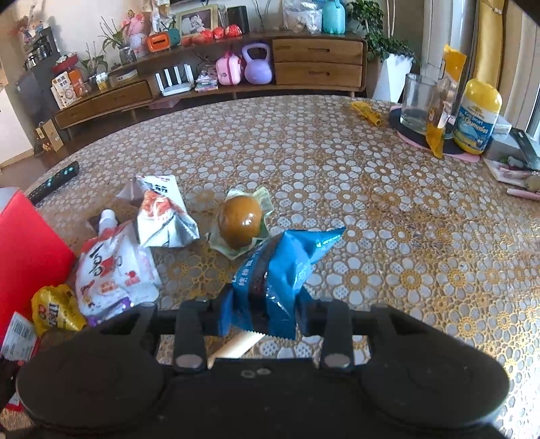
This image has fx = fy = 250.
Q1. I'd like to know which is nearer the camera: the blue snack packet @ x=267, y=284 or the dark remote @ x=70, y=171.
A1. The blue snack packet.

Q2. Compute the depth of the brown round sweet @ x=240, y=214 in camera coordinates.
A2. 199 millimetres.

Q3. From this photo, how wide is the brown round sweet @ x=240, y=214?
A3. 36 millimetres.

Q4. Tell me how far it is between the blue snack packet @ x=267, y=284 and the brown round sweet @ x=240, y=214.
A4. 95 millimetres.

